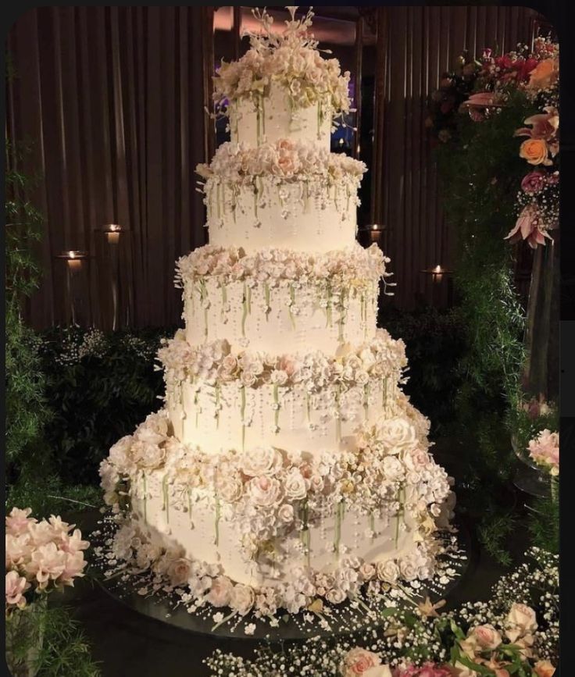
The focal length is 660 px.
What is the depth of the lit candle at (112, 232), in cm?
294.5
